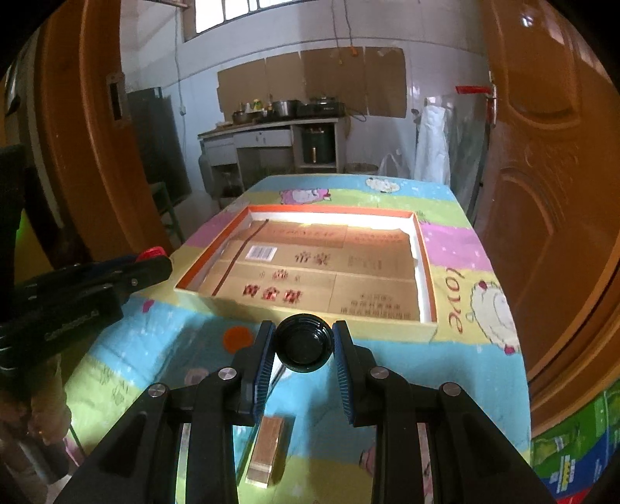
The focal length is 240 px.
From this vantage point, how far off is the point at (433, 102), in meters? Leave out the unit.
1.432
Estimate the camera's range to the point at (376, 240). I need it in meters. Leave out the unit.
0.350
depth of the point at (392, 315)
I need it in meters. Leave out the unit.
0.244
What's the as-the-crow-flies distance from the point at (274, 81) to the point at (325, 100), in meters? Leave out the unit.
0.746
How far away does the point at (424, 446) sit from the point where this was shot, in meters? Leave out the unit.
0.097
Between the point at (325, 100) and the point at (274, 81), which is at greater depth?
point at (274, 81)
